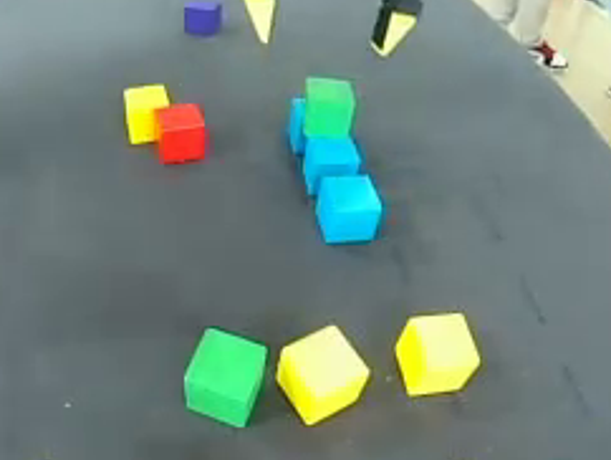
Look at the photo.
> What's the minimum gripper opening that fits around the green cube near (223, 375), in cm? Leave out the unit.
3.2
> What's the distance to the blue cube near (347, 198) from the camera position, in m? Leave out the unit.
0.312
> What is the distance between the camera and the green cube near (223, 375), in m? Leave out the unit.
0.232
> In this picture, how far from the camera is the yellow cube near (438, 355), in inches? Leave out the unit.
9.8
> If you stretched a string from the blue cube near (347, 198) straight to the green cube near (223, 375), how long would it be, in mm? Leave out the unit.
138
